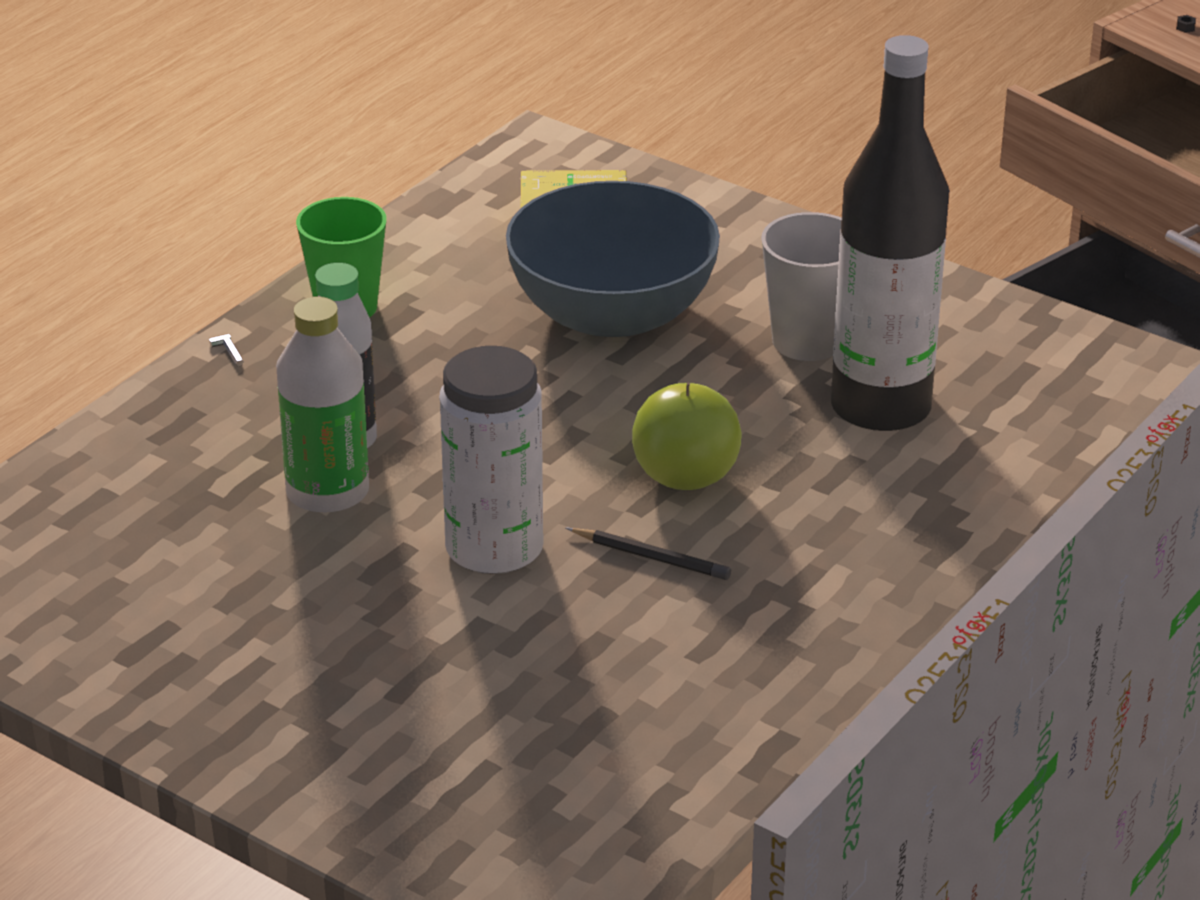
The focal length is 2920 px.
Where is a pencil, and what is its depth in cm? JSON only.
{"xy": [655, 553], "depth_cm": 203.4}
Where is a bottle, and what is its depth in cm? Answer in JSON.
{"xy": [322, 412], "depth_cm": 203.3}
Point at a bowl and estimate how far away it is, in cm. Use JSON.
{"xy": [612, 255], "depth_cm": 233.3}
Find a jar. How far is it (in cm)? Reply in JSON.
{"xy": [492, 459], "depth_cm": 196.1}
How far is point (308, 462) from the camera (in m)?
2.059
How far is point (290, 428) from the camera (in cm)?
205.1
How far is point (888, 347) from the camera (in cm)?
212.2
